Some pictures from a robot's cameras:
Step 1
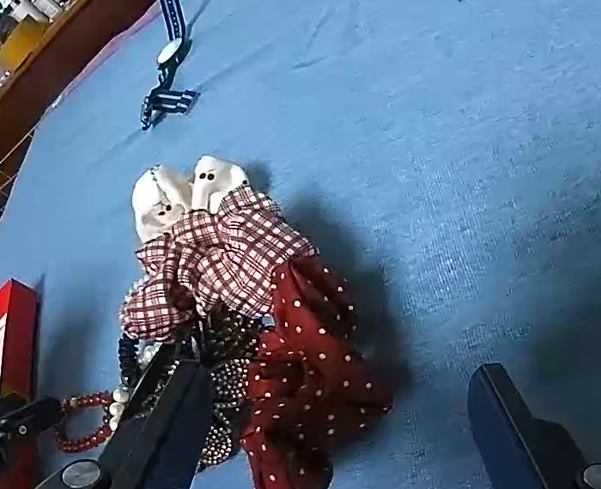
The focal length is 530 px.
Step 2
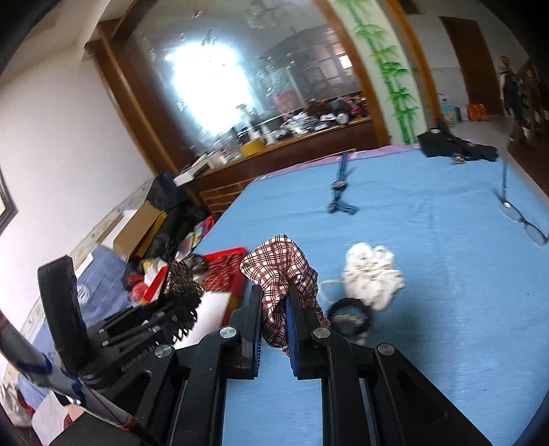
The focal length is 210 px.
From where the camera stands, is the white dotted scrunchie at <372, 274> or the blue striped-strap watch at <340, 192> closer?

white dotted scrunchie

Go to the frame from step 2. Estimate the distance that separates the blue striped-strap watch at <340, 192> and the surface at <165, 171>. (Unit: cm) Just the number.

140.7

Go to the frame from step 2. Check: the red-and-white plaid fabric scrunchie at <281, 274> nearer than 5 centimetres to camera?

no

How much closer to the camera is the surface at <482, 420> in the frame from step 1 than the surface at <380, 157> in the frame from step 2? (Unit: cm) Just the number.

43.0

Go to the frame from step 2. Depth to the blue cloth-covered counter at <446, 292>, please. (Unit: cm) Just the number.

18.5

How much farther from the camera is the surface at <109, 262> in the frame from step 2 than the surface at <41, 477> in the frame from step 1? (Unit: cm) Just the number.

73.3

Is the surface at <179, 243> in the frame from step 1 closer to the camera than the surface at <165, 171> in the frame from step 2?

yes

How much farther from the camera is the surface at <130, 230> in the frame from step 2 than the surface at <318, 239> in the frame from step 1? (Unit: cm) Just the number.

72.1

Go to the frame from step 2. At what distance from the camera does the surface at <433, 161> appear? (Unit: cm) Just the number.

39.8

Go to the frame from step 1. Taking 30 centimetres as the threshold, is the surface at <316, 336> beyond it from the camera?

no

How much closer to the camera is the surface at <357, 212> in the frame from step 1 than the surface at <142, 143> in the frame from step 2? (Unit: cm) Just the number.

100.7

